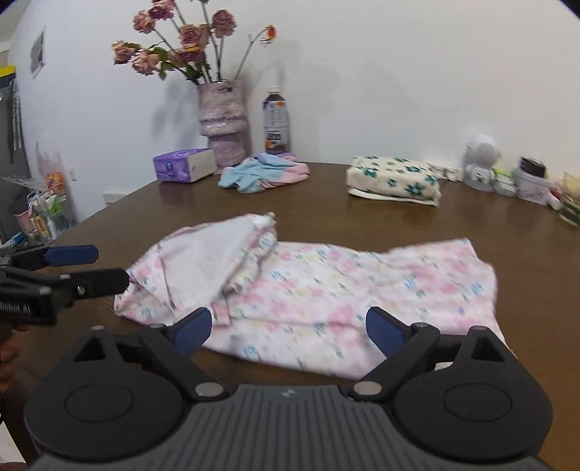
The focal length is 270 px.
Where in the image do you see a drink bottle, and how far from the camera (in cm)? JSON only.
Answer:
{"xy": [276, 120], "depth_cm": 63.4}

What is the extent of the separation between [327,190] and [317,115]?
0.960ft

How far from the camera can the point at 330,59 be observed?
0.569 meters

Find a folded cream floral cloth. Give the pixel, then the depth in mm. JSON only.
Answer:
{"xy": [392, 178], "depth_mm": 431}

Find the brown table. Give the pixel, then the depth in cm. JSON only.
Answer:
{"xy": [399, 225], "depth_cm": 37.0}

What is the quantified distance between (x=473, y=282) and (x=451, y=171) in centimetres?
49.5

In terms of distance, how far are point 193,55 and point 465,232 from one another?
66.8cm

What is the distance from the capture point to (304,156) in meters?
0.733

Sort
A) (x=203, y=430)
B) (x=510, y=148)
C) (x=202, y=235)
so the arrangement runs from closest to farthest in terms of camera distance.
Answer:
(x=203, y=430)
(x=202, y=235)
(x=510, y=148)

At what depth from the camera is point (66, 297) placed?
4.52 inches

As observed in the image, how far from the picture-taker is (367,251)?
0.314 meters

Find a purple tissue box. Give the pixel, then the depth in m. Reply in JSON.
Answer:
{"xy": [185, 165], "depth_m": 0.574}

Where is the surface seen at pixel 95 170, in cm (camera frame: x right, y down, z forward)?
(-104.4, -40.2, 113.7)

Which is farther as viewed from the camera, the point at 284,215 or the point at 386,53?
the point at 386,53

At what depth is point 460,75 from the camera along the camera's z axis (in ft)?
1.520

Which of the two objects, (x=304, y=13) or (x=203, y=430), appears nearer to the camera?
(x=203, y=430)

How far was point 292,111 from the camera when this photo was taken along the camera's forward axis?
2.228 ft

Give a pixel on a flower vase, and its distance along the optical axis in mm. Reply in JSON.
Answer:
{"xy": [225, 123], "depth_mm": 646}

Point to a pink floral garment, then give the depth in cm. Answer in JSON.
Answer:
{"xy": [326, 290], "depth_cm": 24.0}

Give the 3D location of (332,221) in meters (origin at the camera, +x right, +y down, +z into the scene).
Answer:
(0.062, -0.034, 0.388)

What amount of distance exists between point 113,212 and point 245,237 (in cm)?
40.8

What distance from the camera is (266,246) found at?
11.43 inches

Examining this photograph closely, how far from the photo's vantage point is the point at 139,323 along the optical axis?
0.225 metres
